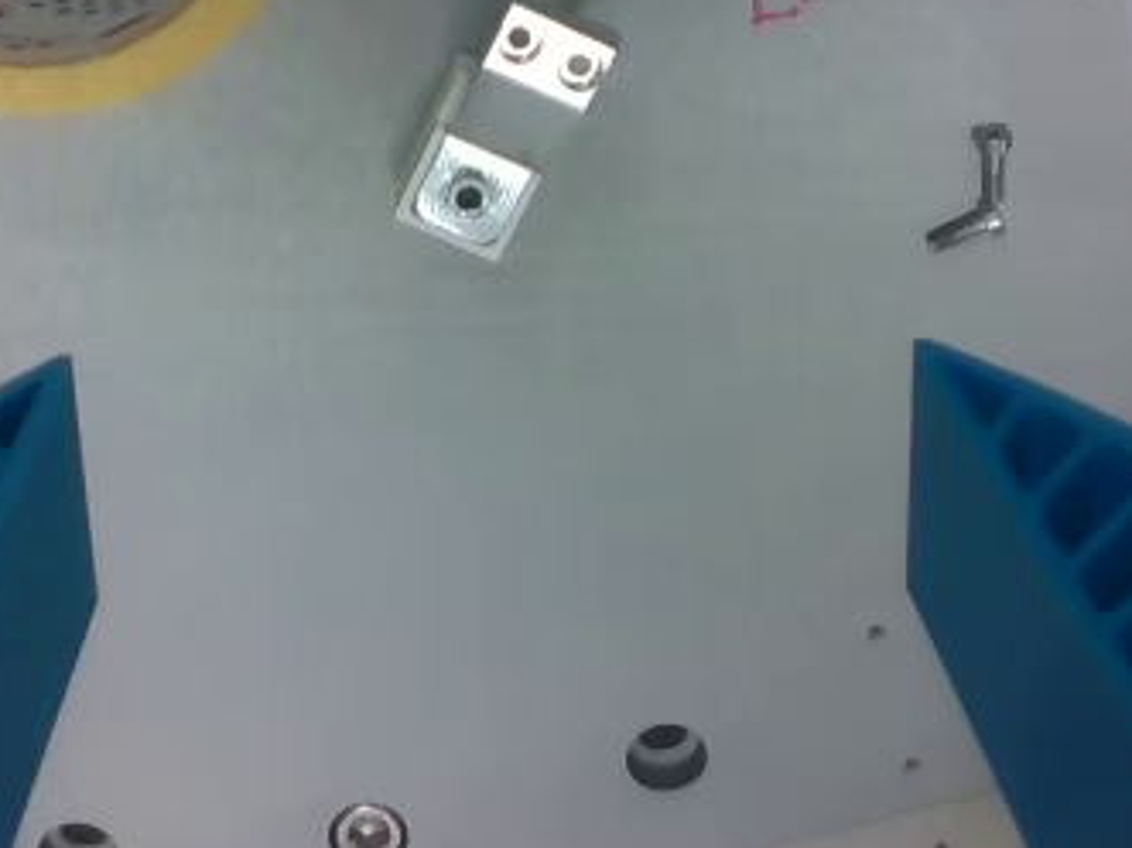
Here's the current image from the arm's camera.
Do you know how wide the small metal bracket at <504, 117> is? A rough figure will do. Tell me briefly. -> Side to side, the width of the small metal bracket at <504, 117> is about 1 inch.
